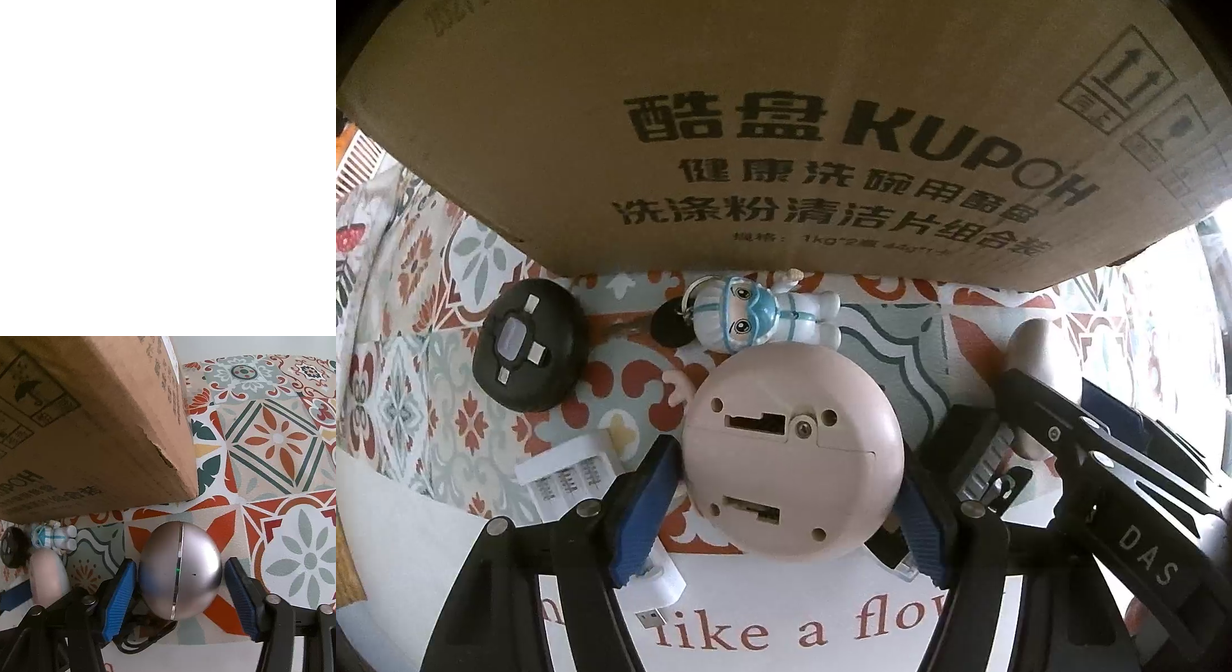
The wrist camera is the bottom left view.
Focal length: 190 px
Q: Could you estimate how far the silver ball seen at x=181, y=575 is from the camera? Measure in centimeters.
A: 10.1 cm, roughly.
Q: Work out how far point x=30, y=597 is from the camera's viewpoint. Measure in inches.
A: Approximately 5.6 in.
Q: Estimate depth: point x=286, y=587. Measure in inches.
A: Looks like 4.0 in.
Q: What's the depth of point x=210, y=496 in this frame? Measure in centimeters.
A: Estimated at 13.8 cm.
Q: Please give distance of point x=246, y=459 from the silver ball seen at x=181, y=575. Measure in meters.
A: About 0.099 m, straight-line.
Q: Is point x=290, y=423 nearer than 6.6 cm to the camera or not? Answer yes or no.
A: no
